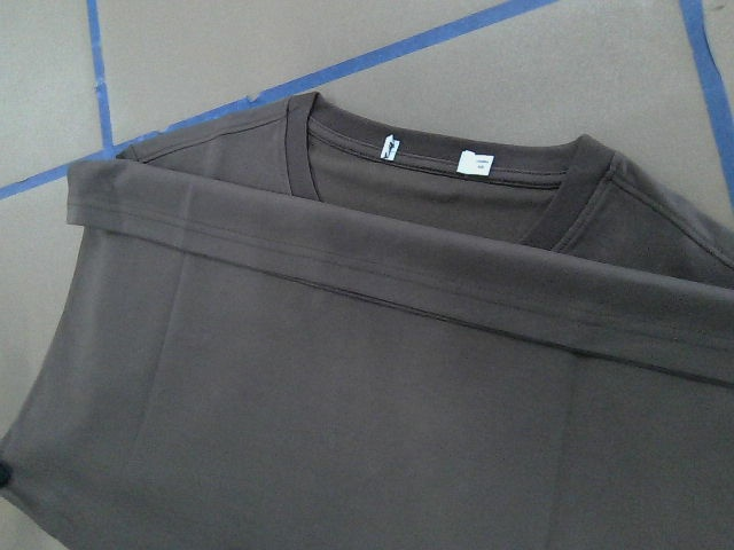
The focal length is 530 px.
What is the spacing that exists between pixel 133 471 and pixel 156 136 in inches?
9.15

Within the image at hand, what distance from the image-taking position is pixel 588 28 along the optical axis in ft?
0.959

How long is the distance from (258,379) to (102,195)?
0.177 m

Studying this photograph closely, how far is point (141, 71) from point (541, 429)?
370 millimetres

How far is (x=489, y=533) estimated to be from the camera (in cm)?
28.2

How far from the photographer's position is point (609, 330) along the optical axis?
0.270m

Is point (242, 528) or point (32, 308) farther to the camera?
point (32, 308)

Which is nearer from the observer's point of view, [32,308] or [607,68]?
[607,68]

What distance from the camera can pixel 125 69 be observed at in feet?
1.321

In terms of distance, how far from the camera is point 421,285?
11.98 inches

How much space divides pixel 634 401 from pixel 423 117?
0.644ft

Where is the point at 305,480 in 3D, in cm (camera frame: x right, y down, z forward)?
(-3.8, 12.4, 31.8)

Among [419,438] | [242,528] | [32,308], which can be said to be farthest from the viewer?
[32,308]

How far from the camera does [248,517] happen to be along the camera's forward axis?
12.91 inches

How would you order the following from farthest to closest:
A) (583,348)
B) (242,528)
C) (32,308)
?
(32,308) → (242,528) → (583,348)

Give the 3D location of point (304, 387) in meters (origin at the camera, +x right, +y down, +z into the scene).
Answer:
(-0.039, 0.071, 0.327)

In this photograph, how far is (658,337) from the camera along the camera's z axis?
26.2 cm

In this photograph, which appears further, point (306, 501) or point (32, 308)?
point (32, 308)

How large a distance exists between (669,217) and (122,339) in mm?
351

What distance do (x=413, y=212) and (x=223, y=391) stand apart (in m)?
0.168

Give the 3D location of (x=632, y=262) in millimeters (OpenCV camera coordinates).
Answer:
(139, -5, 278)

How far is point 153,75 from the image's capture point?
39.3cm

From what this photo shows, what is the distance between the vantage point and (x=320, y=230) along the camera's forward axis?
323mm
